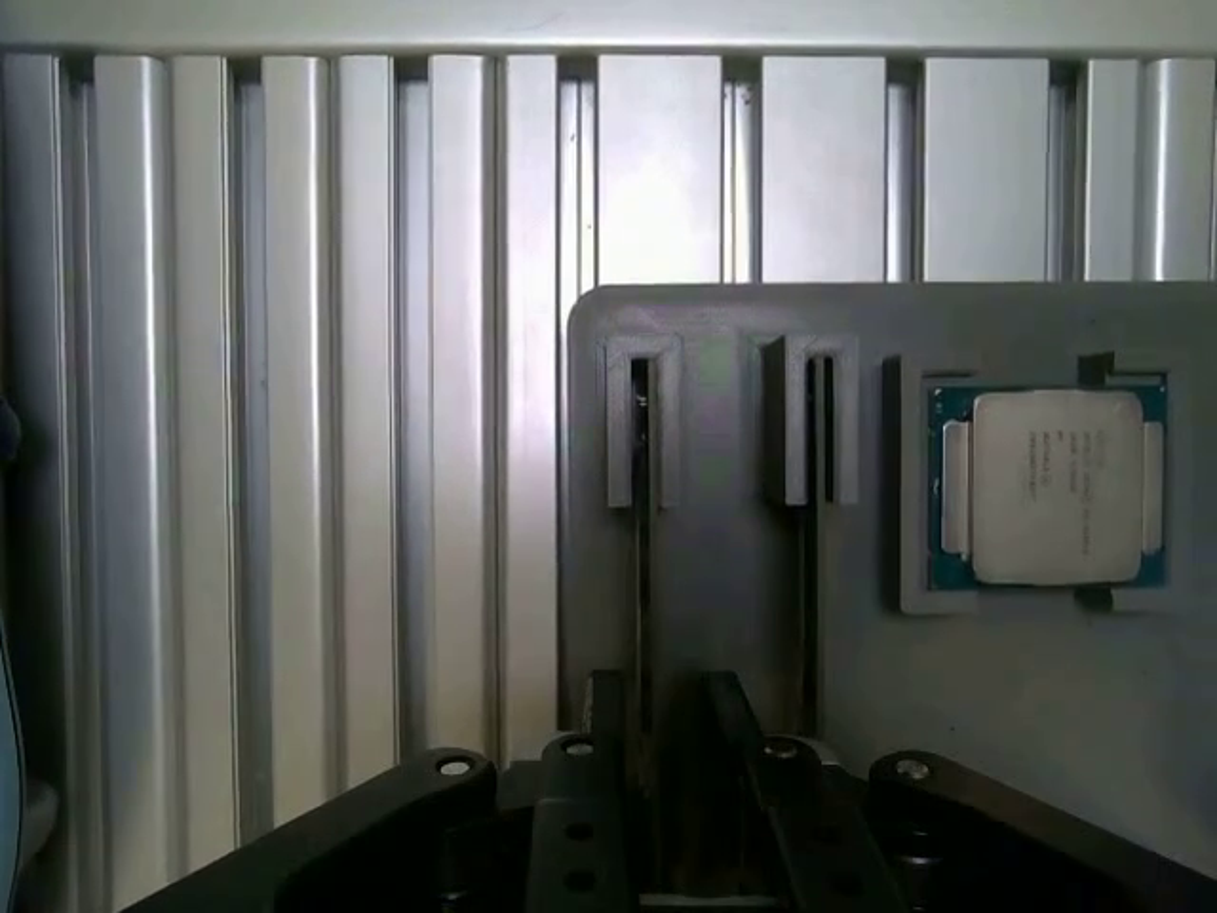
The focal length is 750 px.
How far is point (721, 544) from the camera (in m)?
0.174
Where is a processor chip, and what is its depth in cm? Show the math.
Pixel: (1046, 485)
Edges: (931, 488), (1160, 485)
Size in pixels = √((1160 − 931)² + (488 − 485)²) = 229 px
True size ≈ 5.0 cm
Distance = focal length × true size ÷ size in pixels = 750 × 5.0 ÷ 229 = 16.4 cm
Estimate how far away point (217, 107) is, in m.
0.177
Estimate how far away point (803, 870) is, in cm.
7.7
